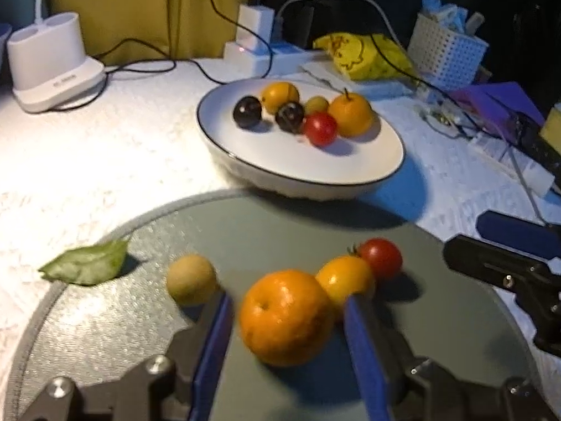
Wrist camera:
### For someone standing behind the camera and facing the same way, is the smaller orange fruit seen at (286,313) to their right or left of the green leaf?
right

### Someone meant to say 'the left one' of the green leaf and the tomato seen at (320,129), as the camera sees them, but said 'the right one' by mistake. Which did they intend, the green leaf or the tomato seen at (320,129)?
the green leaf

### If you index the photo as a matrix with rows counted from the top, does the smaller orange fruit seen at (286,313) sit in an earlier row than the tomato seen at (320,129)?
no

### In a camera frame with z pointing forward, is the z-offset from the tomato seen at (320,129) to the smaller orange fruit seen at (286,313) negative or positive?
negative

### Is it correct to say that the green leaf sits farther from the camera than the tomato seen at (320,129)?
no

